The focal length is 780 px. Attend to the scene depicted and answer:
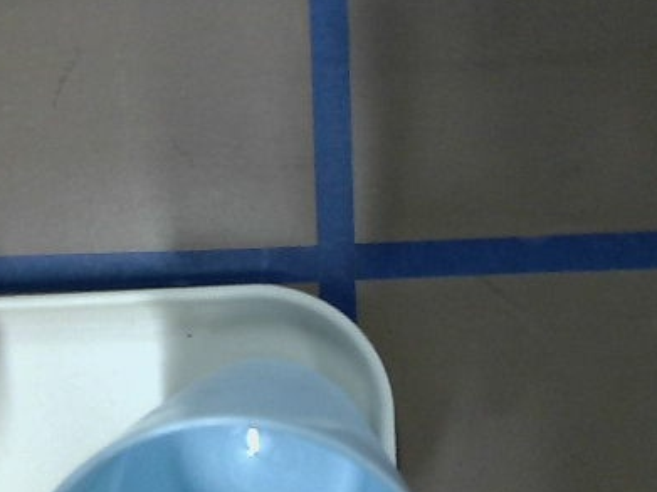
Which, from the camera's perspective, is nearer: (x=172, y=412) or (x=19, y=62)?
(x=172, y=412)

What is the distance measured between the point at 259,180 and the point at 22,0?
0.249 feet

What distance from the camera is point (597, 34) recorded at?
201 millimetres

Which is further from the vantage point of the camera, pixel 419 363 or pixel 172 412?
pixel 419 363

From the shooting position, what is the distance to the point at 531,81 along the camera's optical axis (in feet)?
0.66

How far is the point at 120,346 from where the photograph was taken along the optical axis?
0.21m

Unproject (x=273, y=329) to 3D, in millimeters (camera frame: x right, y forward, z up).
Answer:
(-15, 204, -22)

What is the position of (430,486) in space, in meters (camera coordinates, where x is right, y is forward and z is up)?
(0.028, 0.214, -0.066)

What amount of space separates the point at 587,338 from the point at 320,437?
0.11 m

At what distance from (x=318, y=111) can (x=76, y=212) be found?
0.227ft

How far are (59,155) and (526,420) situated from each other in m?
0.14

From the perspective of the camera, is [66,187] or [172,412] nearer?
[172,412]

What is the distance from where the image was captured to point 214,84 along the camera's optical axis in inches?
7.94

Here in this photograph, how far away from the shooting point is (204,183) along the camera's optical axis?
0.670ft

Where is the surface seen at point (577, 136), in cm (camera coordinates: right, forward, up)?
(6.4, 20.4, 2.8)

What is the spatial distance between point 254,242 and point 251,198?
0.01 metres

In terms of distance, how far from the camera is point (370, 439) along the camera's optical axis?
6.44 inches

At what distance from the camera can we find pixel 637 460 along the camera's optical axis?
0.701 ft

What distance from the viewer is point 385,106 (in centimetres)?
20.3

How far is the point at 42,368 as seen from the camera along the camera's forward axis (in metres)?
0.21

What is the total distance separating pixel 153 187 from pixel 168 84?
0.088 feet
